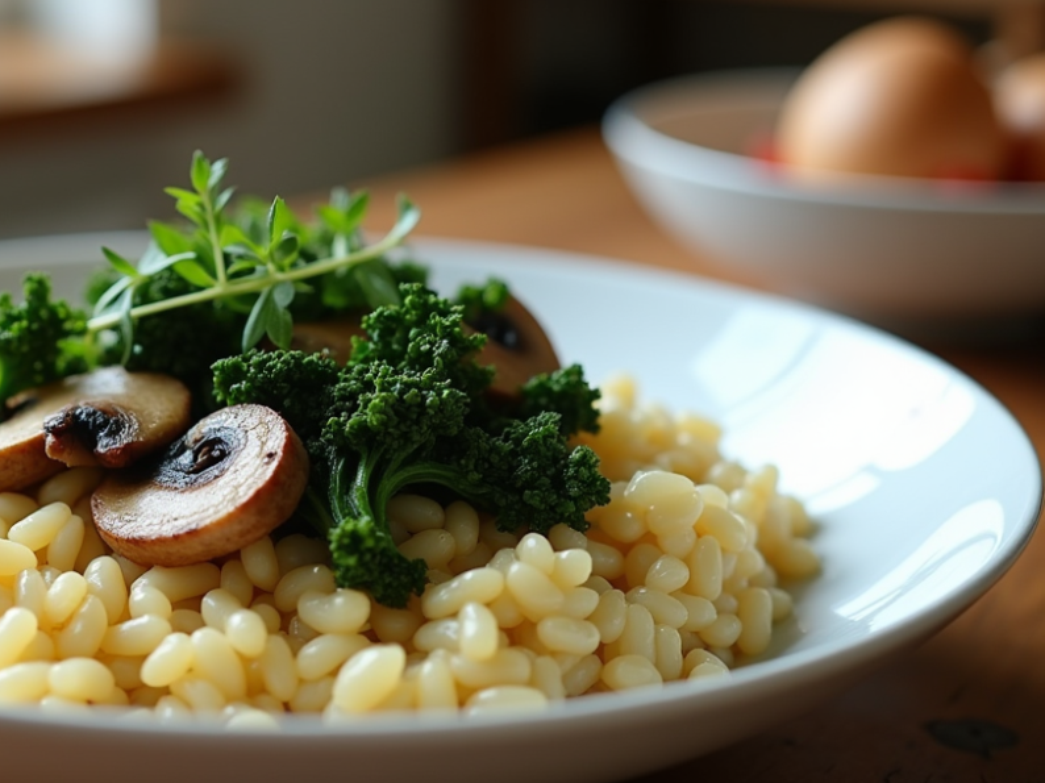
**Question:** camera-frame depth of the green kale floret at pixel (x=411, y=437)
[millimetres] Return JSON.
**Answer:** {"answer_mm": 370}

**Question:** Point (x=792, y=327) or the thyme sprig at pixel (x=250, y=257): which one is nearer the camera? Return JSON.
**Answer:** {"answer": "thyme sprig at pixel (x=250, y=257)"}

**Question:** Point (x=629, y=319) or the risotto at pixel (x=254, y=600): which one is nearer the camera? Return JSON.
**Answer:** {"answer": "risotto at pixel (x=254, y=600)"}

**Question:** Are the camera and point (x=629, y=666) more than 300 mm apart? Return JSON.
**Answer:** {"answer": true}

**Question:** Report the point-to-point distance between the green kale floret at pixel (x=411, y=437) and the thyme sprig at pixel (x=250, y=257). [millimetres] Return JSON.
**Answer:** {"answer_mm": 56}

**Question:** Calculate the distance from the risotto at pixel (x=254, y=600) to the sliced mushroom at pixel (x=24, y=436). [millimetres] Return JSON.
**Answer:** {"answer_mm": 51}

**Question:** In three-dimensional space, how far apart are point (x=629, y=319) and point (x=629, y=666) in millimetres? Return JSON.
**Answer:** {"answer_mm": 155}

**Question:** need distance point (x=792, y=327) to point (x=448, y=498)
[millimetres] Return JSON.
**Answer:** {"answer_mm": 120}

